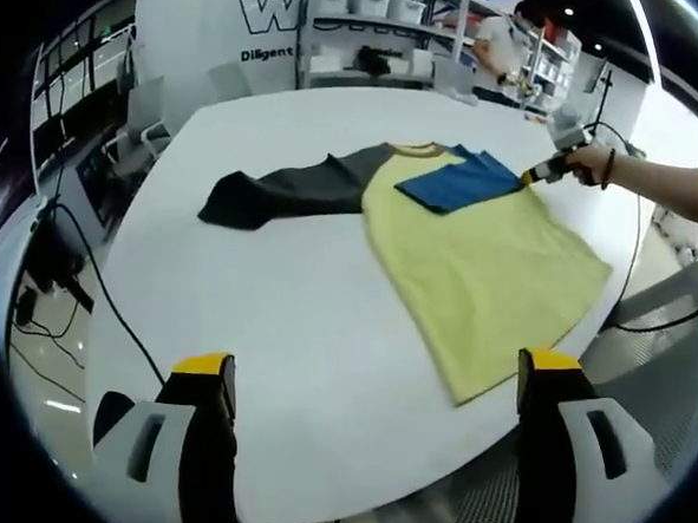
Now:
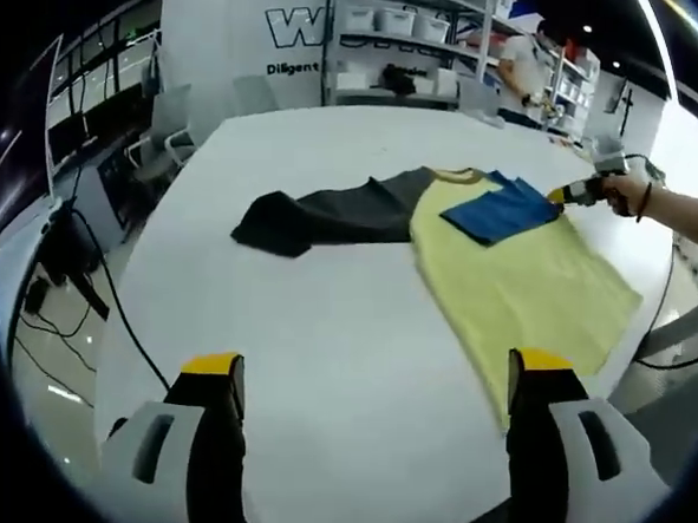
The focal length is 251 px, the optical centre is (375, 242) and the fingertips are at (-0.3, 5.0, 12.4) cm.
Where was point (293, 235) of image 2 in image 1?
[253, 211]
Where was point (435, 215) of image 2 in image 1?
[389, 187]
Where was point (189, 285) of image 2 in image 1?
[160, 264]
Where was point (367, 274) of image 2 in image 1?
[320, 244]
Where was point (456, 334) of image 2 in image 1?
[404, 300]
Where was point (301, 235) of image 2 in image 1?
[260, 211]
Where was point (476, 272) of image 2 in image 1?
[427, 240]
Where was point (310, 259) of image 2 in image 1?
[268, 232]
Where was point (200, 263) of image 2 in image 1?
[170, 244]
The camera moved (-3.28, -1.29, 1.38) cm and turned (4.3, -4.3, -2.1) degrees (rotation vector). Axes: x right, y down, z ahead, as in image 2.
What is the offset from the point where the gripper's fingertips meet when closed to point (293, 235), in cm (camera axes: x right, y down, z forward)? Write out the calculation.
Match in image 1: (253, 211)
Lens distortion: too large to triangulate
Depth by eye ≈ 28.3 cm
Right of the camera ≈ -9.6 cm
Down from the camera ≈ -0.8 cm
From the fingertips = (right, down, depth) - fingertips = (-9.6, -0.8, 28.3) - (-0.3, 5.0, 12.4) = (-9.3, -5.8, 15.9) cm
Between the fingers? no
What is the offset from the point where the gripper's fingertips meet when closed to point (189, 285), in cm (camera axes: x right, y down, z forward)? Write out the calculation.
Match in image 1: (160, 264)
Lens distortion: too large to triangulate
Depth by eye ≈ 21.8 cm
Right of the camera ≈ -20.5 cm
Down from the camera ≈ 4.7 cm
From the fingertips = (right, down, depth) - fingertips = (-20.5, 4.7, 21.8) - (-0.3, 5.0, 12.4) = (-20.2, -0.3, 9.4) cm
Between the fingers? no
